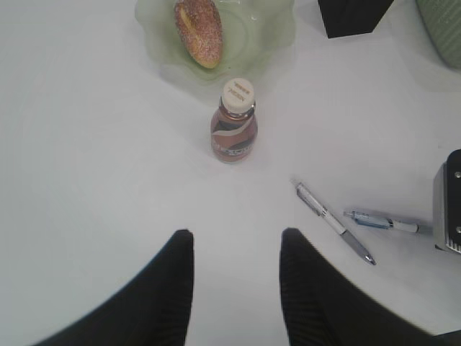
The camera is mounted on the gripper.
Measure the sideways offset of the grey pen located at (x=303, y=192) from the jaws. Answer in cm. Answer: 9.2 to the right
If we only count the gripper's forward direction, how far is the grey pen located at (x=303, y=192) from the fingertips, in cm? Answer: 32.5
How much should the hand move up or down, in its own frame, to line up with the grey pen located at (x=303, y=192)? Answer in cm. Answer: 13.6 down
